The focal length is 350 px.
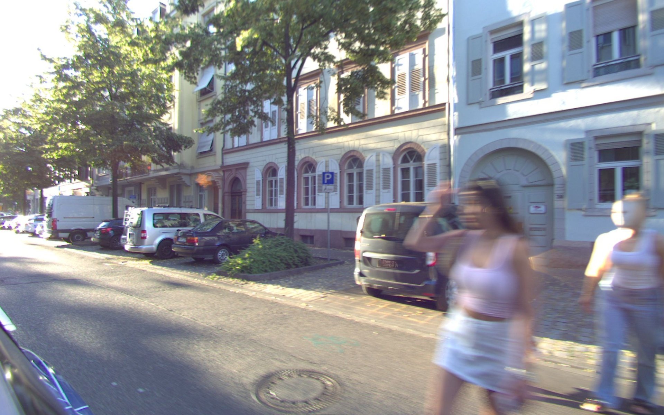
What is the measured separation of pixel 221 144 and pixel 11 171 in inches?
883

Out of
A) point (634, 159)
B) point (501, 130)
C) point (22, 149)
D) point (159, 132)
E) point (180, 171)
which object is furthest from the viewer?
point (22, 149)

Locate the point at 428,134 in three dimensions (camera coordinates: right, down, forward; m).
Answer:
(3.65, -2.54, 12.45)

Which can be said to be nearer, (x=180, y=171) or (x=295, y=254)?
(x=295, y=254)

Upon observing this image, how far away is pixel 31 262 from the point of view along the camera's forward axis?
11.7 metres

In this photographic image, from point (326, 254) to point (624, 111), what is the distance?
991 centimetres

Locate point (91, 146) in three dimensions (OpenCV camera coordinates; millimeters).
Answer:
(-11985, -2942, 17568)

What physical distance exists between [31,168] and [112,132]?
1454 cm

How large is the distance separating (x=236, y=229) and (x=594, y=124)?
36.5 ft

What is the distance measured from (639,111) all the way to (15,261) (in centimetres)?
1952

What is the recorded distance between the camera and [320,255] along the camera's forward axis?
43.9 ft

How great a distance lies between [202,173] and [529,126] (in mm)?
18441

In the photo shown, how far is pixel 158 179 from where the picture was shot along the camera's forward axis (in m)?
25.6

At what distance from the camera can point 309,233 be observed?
52.6 ft

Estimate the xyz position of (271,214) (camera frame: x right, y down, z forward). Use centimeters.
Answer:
(-287, 42, 1791)

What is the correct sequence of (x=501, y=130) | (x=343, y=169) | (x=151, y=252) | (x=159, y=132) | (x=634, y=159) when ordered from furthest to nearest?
(x=159, y=132) > (x=343, y=169) > (x=151, y=252) > (x=501, y=130) > (x=634, y=159)

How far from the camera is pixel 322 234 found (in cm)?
1554

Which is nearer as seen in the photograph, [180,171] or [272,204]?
[272,204]

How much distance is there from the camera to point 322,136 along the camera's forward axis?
15.8m

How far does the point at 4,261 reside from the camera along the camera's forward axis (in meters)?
12.0

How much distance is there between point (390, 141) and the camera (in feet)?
44.0

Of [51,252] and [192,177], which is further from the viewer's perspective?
[192,177]

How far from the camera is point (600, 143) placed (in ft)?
30.8
